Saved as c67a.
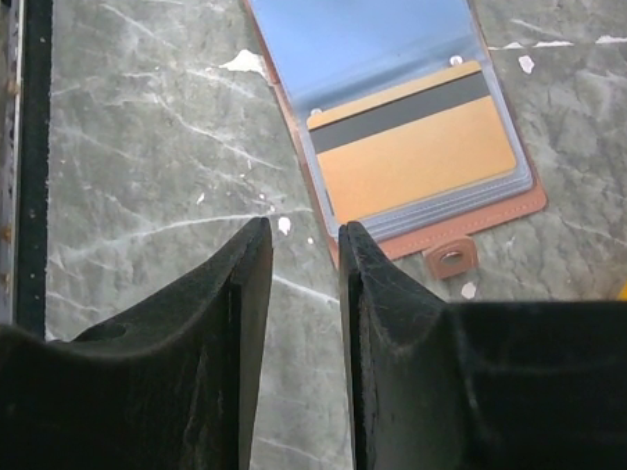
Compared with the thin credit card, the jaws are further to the left in the image.
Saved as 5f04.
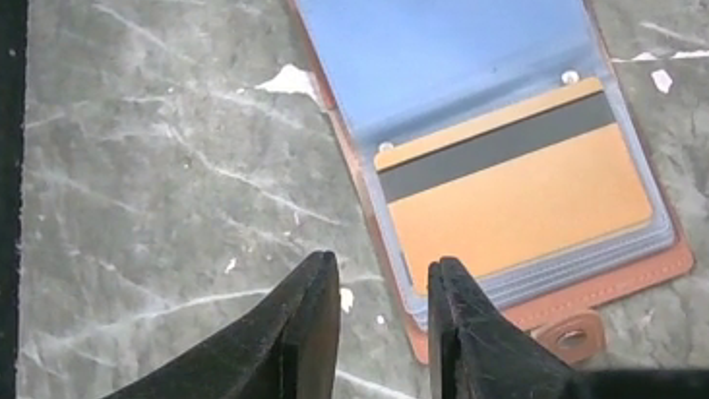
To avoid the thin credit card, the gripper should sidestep left.
